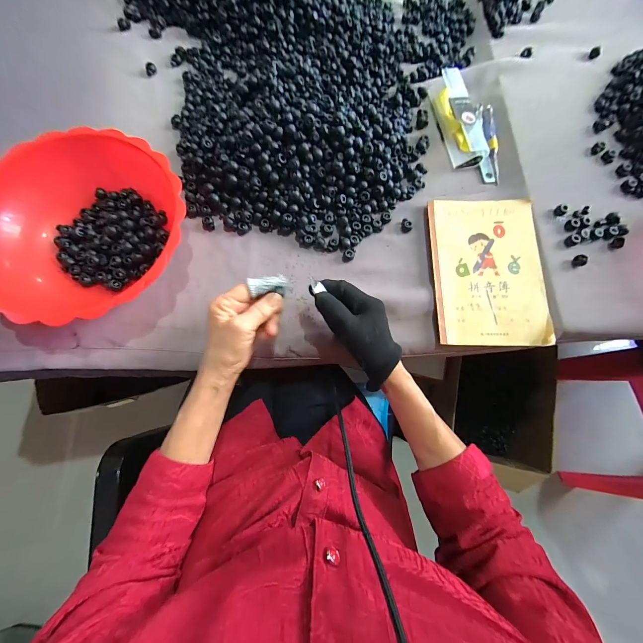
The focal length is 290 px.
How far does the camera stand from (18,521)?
0.864m

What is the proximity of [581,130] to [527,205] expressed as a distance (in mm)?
188

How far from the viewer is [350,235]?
0.407m

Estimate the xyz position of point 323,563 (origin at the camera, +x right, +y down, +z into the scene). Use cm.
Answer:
(0.2, 17.7, 21.5)

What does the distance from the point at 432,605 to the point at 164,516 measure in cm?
24.4

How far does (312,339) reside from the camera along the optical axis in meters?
0.376

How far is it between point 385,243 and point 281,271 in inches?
6.01

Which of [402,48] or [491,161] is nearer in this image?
[491,161]

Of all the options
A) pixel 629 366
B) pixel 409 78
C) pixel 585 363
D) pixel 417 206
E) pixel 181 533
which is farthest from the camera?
pixel 585 363

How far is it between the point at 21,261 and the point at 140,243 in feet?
0.415

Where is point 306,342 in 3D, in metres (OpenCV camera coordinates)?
(-0.019, 0.027, 0.376)

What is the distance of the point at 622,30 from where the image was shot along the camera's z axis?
53.0 cm

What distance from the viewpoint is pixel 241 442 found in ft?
1.315

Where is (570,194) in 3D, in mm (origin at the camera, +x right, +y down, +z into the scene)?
(358, -183, 422)

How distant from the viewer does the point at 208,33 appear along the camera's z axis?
0.489 meters

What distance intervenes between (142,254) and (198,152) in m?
0.169

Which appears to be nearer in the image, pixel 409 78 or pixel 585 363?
pixel 409 78

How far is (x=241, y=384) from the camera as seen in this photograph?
1.399 ft

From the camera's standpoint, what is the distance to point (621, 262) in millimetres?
399

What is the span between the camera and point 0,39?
48.2cm

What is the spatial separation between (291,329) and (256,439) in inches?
6.50

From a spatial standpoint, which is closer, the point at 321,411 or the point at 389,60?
the point at 321,411

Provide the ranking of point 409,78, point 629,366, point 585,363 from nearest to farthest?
point 409,78 → point 629,366 → point 585,363
